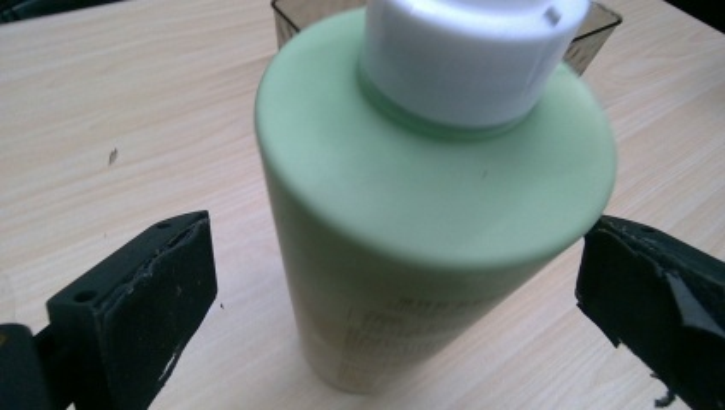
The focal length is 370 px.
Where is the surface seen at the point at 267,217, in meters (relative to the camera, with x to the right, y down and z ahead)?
(-0.067, 0.010, 0.266)

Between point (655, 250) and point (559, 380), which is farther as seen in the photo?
point (559, 380)

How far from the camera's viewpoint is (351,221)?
6.8 centimetres

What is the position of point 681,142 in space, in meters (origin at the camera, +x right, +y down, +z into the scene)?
(0.305, -0.059, 0.349)

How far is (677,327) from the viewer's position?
0.06 metres

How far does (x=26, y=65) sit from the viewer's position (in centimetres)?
33.1

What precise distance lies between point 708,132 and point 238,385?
473 millimetres

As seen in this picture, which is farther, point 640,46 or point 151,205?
point 640,46

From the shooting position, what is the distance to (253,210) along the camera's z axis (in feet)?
0.88

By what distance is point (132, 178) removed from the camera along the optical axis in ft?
0.90

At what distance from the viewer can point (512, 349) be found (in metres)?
0.23

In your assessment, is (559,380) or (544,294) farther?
(544,294)

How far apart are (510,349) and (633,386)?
0.07 m

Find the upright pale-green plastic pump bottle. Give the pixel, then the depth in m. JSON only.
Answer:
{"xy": [428, 212], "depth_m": 0.069}

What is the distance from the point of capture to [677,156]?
0.34 metres

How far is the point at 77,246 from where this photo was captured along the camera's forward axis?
0.794 ft

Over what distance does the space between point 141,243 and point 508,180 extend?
0.247ft
